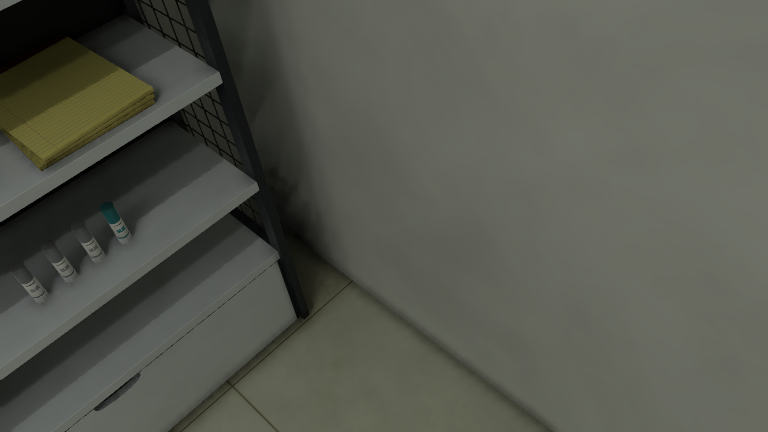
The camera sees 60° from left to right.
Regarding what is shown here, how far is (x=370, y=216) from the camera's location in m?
1.511

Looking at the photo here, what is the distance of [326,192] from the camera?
1606mm

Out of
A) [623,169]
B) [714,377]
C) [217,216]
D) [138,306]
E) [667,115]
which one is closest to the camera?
[667,115]

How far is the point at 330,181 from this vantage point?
155.1 centimetres

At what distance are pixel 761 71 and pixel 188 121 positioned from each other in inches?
45.99

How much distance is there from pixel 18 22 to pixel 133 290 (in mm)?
618

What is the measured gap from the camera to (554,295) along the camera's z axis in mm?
1169

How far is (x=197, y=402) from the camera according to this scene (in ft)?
5.314

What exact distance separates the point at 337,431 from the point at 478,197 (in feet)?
2.361

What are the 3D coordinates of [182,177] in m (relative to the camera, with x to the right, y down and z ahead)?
(-0.425, -0.081, 1.410)

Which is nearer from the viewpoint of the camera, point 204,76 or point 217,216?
point 204,76

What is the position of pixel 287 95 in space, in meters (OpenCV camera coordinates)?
(-0.208, -0.260, 1.442)

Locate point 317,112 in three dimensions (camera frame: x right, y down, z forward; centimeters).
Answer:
(-13.8, -21.5, 139.0)

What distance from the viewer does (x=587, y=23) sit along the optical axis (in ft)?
2.547

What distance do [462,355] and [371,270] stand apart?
30.9 cm

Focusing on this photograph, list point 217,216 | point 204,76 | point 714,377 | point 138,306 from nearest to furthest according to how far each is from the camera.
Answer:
1. point 714,377
2. point 204,76
3. point 217,216
4. point 138,306

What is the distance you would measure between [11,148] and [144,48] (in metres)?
0.303

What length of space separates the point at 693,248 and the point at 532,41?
34.0 centimetres

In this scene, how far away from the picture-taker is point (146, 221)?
1335 millimetres

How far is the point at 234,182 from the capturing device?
54.52 inches

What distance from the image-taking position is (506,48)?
2.930 ft

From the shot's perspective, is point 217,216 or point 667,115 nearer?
point 667,115

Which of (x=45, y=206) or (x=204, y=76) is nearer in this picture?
(x=204, y=76)
